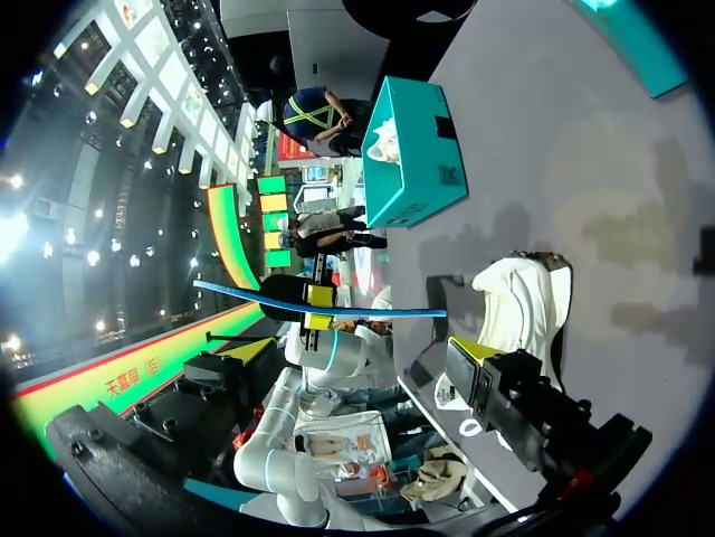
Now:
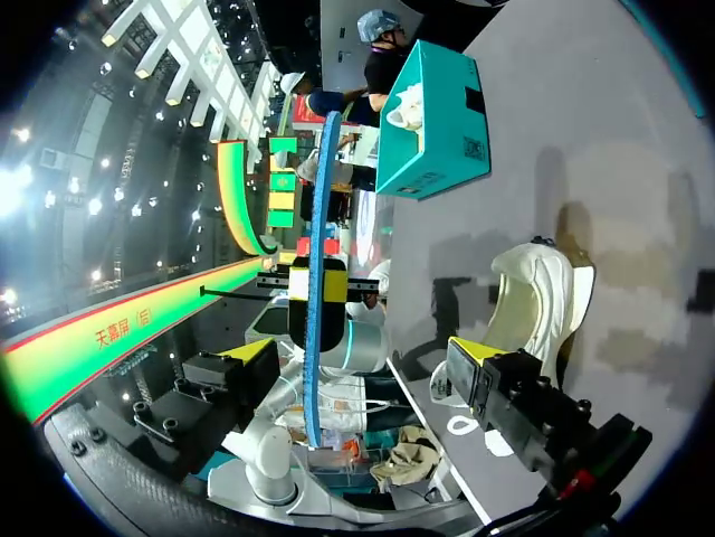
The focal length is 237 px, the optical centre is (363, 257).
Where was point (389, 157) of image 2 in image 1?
[374, 193]
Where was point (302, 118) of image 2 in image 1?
[286, 155]
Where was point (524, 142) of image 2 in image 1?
[494, 162]
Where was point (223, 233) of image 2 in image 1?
[223, 278]
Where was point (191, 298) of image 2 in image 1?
[198, 344]
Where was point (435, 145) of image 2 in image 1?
[413, 180]
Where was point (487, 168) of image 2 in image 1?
[465, 191]
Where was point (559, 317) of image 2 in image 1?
[541, 318]
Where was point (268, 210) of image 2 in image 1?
[265, 251]
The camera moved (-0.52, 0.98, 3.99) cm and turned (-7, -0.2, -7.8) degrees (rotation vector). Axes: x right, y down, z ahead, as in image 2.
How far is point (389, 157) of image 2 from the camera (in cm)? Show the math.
Match in image 1: (374, 193)
Lens distortion: too large to triangulate
Depth by eye ≈ 70.0 cm
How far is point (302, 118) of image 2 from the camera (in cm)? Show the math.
Match in image 1: (286, 155)
Lens distortion: too large to triangulate
Depth by eye ≈ 576.2 cm
